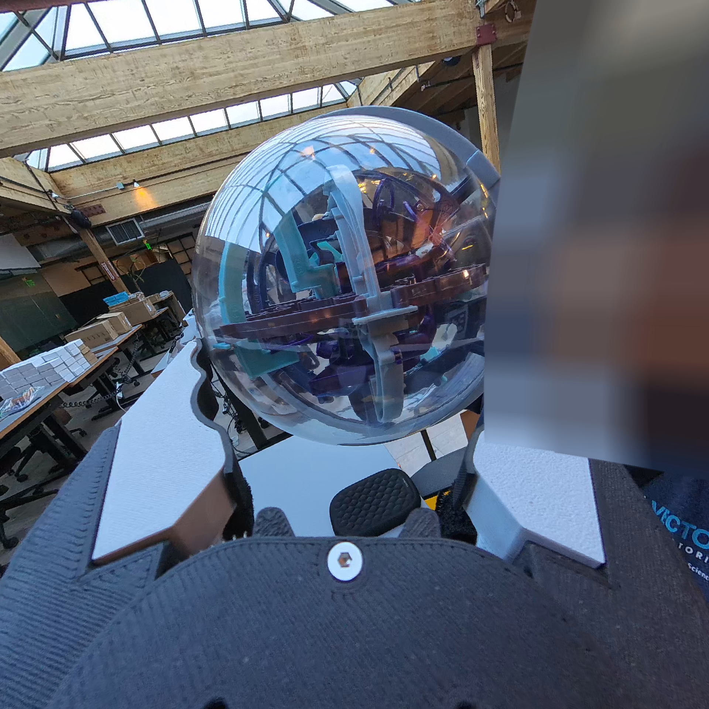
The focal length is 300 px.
### Which one's nearer, the surface at (487,47) or the surface at (227,428)? Answer in a sentence.
The surface at (227,428) is closest.

### Give me the depth of the surface at (289,340). Use m. Tell me briefly.
Around 0.11 m.

### between the surface at (343,137) and the surface at (480,96) which is further from camera
Tell me briefly.
Looks like the surface at (480,96).

### Please give distance of the surface at (480,96) from the surface at (189,67). Use m. Tell me briefly.
3.95 m or so.

### What is the depth value of the surface at (22,524)? Use m. Tell me briefly.
Roughly 2.20 m from the viewpoint.

### Now find how far the surface at (487,47) is from the surface at (289,340). Use m. Answer in a sentence.
I get 6.42 m.

